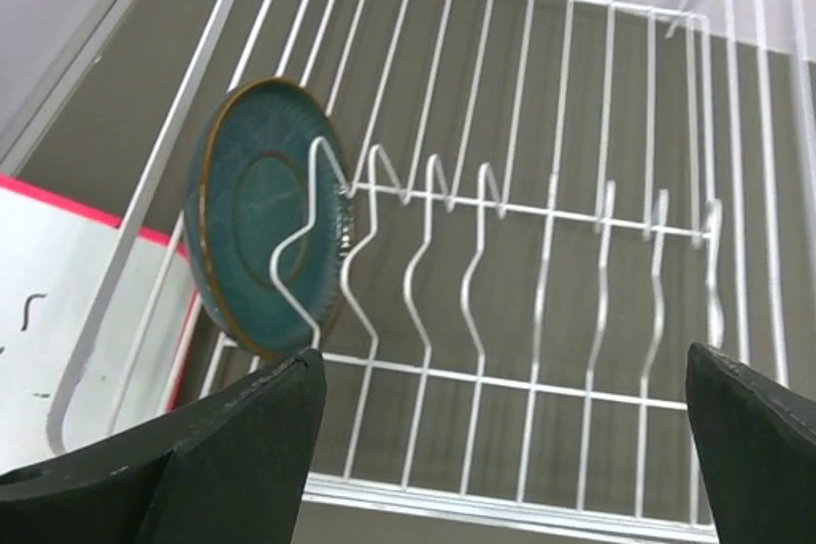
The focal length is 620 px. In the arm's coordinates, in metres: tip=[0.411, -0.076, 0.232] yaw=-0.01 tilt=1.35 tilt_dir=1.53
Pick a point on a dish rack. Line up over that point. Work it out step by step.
Dish rack: pixel (510, 395)
Going straight down, the gripper lands at: (455, 490)
Error right in the picture ≈ 0.029 m
Error up in the picture ≈ 0.052 m
Picture right, in the arm's axes = (cos(yaw), sin(yaw)) = (cos(-0.01), sin(-0.01)) = (1.000, -0.010)
Picture up, in the arm's axes = (-sin(yaw), cos(yaw)) = (0.010, 1.000)
Move = error right * picture right + error up * picture up = 0.029 * (1.000, -0.010) + 0.052 * (0.010, 1.000) = (0.030, 0.052) m
Target = tip + move = (0.411, -0.076) + (0.030, 0.052) = (0.441, -0.024) m
Distance to move = sqrt(0.030^2 + 0.052^2) = 0.060 m
Already lined up (within 0.02 m)? 0.060 >= 0.02, so no
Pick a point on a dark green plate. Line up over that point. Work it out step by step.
Dark green plate: pixel (245, 205)
Going straight down, the gripper lands at: (455, 490)
Error right in the picture ≈ -0.108 m
Error up in the picture ≈ 0.114 m
Picture right, in the arm's axes = (cos(yaw), sin(yaw)) = (cos(-0.01), sin(-0.01)) = (1.000, -0.010)
Picture up, in the arm's axes = (-sin(yaw), cos(yaw)) = (0.010, 1.000)
Move = error right * picture right + error up * picture up = -0.108 * (1.000, -0.010) + 0.114 * (0.010, 1.000) = (-0.107, 0.115) m
Target = tip + move = (0.411, -0.076) + (-0.107, 0.115) = (0.304, 0.039) m
Distance to move = sqrt((-0.107)^2 + 0.115^2) = 0.157 m
Already lined up (within 0.02 m)? 0.157 >= 0.02, so no
